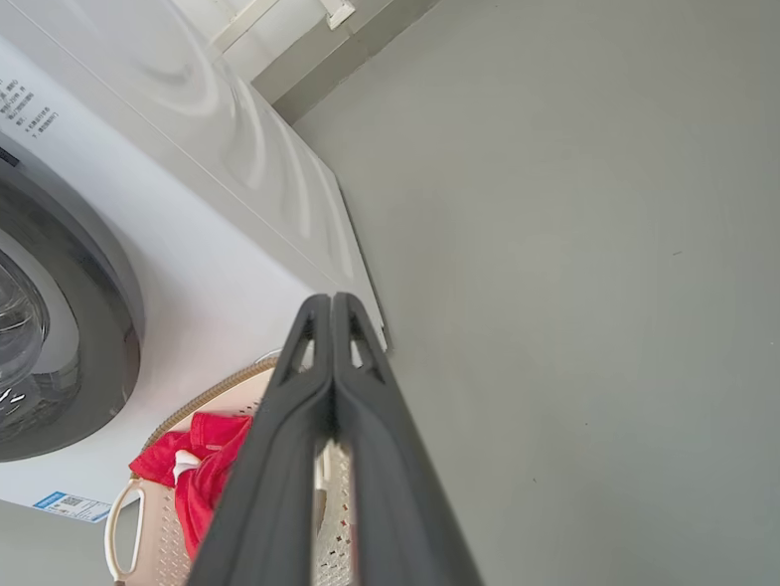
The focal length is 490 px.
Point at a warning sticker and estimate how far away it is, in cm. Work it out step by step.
Pixel: (63, 504)
Edges: (42, 499), (107, 514)
Size in pixels = √((107 - 42)² + (514 - 499)²) = 67 px
True size ≈ 10.4 cm
Distance from the camera = focal length × true size / size in pixels = 490 × 10.4 / 67 = 76.1 cm
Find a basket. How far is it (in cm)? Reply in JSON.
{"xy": [160, 559], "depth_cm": 58.3}
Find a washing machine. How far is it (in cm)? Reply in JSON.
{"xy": [19, 228], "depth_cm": 39.0}
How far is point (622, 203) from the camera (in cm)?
56.0
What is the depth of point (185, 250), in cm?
47.5
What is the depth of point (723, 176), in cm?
50.0
